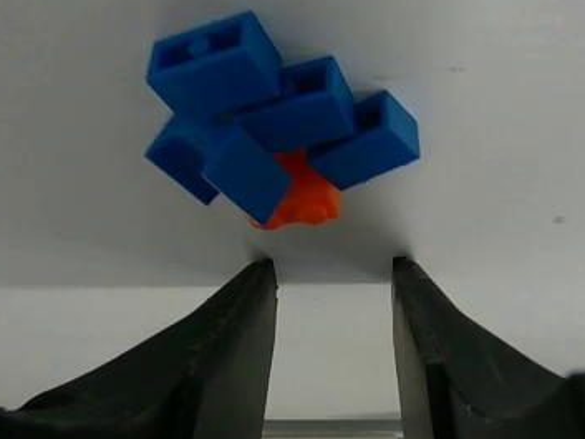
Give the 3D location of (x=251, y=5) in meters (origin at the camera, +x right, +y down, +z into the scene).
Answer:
(-0.005, -0.029, 0.088)

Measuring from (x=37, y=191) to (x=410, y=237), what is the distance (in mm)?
74

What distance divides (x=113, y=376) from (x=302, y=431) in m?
0.179

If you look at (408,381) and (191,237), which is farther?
(191,237)

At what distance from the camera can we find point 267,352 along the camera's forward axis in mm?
153

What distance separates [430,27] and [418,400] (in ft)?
0.181

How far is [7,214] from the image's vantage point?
134mm

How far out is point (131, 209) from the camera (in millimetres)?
131

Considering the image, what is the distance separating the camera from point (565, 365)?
0.195m

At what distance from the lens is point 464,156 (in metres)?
0.112

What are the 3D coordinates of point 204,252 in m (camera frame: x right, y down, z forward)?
(-0.019, 0.007, 0.144)

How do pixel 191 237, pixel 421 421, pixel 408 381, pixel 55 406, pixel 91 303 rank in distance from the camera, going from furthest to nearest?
pixel 91 303
pixel 191 237
pixel 408 381
pixel 421 421
pixel 55 406

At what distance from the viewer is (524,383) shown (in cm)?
7.5

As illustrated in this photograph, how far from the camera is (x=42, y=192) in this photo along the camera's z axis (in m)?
0.128

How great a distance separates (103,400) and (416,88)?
6.2 centimetres

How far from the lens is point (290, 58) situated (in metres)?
0.095

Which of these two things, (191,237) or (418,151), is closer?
(418,151)

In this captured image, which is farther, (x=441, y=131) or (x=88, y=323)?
(x=88, y=323)

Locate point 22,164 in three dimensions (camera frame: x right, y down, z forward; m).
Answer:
(-0.048, -0.010, 0.120)

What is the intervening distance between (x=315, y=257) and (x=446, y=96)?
0.182 feet

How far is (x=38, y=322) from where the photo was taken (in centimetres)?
17.8

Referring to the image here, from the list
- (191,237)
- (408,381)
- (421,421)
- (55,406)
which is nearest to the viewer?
(55,406)

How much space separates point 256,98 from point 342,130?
14 mm
